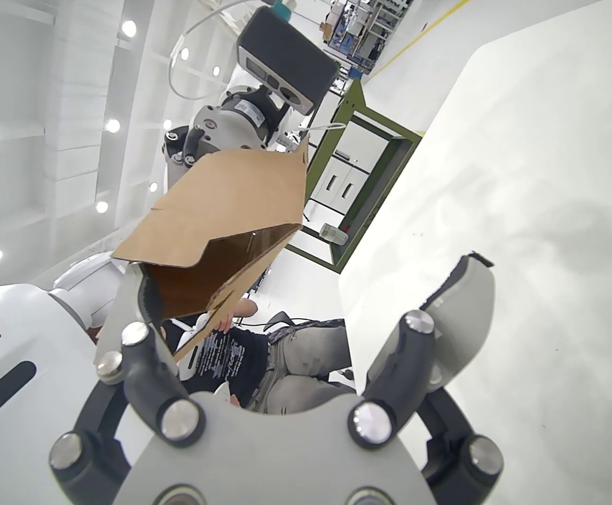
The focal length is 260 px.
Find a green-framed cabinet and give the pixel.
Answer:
(376, 135)

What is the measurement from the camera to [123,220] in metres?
4.813

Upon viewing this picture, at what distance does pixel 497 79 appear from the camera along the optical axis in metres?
0.386

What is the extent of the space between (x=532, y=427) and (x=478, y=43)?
8.752 ft

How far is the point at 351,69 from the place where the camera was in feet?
18.082

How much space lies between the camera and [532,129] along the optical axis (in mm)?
294

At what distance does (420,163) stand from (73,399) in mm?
694

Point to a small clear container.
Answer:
[335, 233]

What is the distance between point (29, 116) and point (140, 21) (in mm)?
2286

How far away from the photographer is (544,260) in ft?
0.763

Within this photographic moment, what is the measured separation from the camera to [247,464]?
52 millimetres

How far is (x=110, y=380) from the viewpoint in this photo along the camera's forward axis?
0.226 ft

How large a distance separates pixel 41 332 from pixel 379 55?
22.728 ft

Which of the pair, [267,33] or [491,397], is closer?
[267,33]

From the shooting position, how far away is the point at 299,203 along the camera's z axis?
0.505 ft

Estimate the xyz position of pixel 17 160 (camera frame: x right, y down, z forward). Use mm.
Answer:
(-3817, -1208, 2834)

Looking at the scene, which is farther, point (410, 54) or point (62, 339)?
point (410, 54)

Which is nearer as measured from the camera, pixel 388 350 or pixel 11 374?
pixel 388 350

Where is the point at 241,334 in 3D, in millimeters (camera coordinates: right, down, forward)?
(-263, 322, 985)
